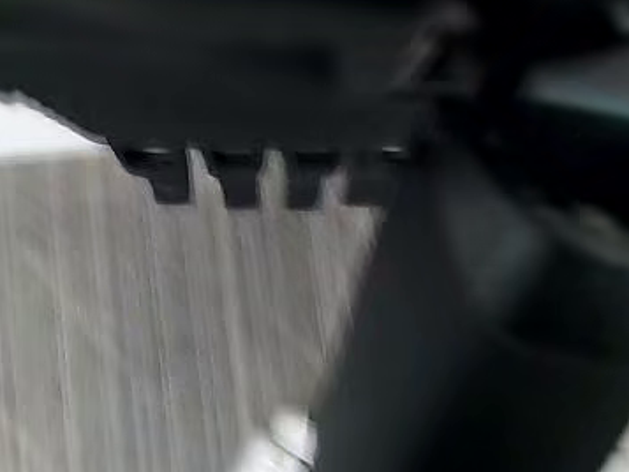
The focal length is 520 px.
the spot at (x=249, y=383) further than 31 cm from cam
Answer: yes
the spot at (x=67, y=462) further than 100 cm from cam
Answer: no
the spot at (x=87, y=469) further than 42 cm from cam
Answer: yes
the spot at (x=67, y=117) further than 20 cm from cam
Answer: no
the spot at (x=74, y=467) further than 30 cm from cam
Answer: yes
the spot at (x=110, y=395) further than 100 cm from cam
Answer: no
